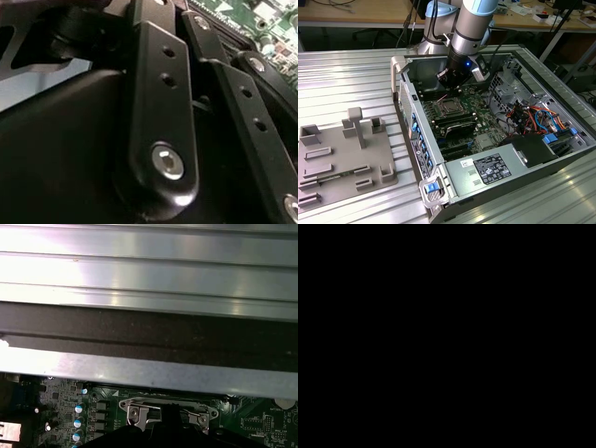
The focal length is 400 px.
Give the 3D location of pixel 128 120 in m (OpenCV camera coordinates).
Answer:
(-0.004, 0.002, 0.078)

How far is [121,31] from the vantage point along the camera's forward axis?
118mm

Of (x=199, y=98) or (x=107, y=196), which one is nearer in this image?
(x=107, y=196)

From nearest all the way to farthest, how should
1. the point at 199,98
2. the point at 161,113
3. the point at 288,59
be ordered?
1. the point at 161,113
2. the point at 199,98
3. the point at 288,59

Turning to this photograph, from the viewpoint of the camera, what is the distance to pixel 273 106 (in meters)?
0.12

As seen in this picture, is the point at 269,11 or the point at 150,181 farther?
the point at 269,11

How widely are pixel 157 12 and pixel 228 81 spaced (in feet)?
0.10

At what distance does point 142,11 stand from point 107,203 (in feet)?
0.21

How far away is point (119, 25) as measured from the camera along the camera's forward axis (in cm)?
11.8

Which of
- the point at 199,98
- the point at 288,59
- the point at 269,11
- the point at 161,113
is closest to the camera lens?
the point at 161,113

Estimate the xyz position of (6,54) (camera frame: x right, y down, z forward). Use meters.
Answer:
(-0.036, -0.014, 0.097)

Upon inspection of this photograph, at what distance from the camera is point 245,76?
0.377 ft

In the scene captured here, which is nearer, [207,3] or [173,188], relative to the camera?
[173,188]

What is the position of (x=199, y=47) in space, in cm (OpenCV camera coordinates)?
(1.5, -2.0, 12.2)

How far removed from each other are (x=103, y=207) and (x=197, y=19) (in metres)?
0.09

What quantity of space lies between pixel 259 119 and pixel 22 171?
60 mm

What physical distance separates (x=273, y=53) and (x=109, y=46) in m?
0.12

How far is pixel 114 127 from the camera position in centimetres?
8.3

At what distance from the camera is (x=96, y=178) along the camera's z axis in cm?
7.1

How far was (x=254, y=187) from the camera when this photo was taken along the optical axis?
0.272 feet

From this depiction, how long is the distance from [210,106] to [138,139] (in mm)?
39

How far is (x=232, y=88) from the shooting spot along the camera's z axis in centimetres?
10.5

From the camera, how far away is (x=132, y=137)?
7.4cm
